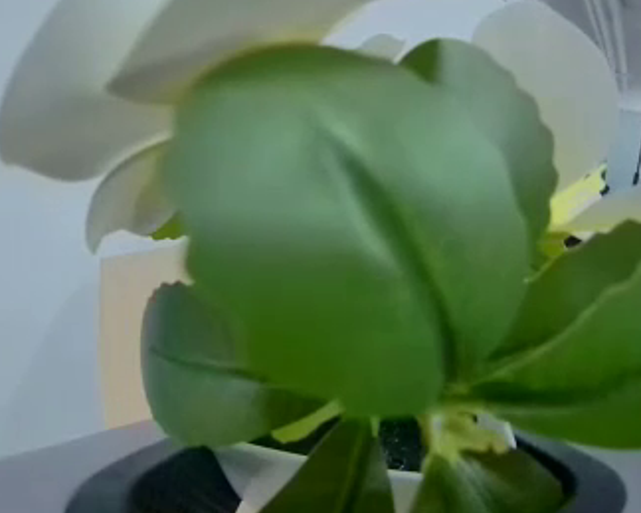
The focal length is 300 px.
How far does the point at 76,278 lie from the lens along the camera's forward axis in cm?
65.9

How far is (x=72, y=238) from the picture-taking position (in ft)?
2.068

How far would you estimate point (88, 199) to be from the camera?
24.74 inches

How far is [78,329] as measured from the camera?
2.263ft
